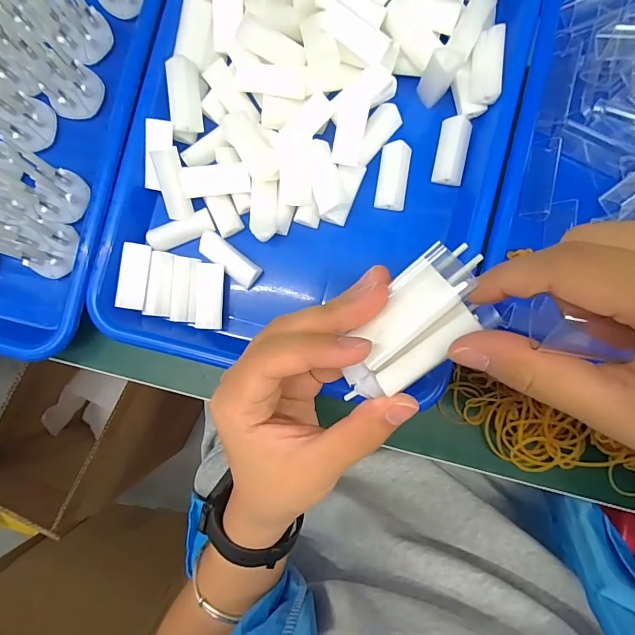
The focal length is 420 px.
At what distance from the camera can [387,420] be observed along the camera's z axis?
0.566 feet

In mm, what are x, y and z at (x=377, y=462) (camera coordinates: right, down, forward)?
(58, 140, 406)

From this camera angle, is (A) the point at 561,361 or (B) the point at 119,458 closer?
(A) the point at 561,361

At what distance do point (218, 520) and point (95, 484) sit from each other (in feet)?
1.581

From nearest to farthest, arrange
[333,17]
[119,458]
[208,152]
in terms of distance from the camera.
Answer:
[333,17] → [208,152] → [119,458]

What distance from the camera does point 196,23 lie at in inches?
11.43

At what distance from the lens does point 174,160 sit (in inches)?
11.01

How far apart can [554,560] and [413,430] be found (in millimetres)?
119

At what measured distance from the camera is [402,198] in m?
0.301

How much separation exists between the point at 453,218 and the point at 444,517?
0.774 feet

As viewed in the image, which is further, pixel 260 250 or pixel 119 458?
pixel 119 458

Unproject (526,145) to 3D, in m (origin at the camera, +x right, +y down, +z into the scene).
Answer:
(0.140, -0.116, 0.281)

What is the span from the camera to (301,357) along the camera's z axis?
156mm

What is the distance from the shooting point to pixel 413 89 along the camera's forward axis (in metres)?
0.304

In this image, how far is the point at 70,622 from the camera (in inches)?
22.72

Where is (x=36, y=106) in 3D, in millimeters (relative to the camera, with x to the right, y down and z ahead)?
(-202, -152, 301)

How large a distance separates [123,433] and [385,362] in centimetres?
58.1

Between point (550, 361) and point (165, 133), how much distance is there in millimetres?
268

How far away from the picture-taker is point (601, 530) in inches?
11.87

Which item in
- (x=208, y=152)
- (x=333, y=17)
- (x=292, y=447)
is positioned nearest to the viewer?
(x=292, y=447)

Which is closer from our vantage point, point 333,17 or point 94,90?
point 333,17

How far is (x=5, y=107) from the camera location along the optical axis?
28.9 centimetres

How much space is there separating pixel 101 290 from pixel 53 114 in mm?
142
